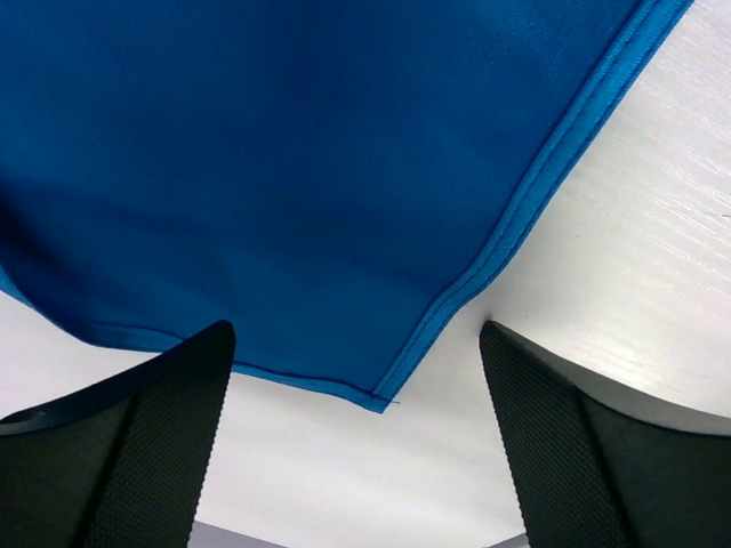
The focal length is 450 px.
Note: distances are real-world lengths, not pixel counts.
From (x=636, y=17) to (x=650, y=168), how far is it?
0.035 m

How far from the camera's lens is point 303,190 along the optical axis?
119 mm

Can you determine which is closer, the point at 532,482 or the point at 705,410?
the point at 532,482

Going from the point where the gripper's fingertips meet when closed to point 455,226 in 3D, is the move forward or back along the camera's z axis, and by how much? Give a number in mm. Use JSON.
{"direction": "back", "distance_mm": 29}

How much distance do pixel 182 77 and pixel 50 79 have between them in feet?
0.110

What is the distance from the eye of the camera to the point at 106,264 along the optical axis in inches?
5.76

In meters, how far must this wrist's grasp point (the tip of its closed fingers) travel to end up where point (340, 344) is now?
0.014

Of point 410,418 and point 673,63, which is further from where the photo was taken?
point 410,418

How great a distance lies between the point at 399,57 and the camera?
94 mm

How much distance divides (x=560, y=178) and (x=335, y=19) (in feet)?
0.206

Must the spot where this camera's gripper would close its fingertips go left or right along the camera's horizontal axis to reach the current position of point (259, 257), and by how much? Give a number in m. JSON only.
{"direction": "left", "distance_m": 0.029}

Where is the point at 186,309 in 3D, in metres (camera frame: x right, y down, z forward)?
(-0.063, 0.012, 0.157)

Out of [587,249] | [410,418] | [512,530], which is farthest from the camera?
[512,530]

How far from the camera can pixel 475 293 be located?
13.6cm

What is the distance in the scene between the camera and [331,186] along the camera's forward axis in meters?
0.117

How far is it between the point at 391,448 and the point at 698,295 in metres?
0.139

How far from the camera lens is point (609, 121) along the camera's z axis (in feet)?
0.326

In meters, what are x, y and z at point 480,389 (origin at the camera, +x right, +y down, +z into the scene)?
(0.044, 0.043, 0.171)

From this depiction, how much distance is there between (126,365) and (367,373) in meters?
0.102

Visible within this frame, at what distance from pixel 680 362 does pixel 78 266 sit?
204 millimetres

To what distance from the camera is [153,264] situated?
0.144 metres

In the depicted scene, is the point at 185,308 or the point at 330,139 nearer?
the point at 330,139

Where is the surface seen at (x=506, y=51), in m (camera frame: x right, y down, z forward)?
(0.029, -0.046, 0.091)

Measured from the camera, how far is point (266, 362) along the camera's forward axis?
0.565ft

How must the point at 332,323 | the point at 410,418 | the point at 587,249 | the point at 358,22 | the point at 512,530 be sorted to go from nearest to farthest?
the point at 358,22 → the point at 587,249 → the point at 332,323 → the point at 410,418 → the point at 512,530

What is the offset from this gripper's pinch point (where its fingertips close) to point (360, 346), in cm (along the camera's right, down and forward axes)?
(0.1, 0.7, 1.1)

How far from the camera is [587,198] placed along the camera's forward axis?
113 millimetres
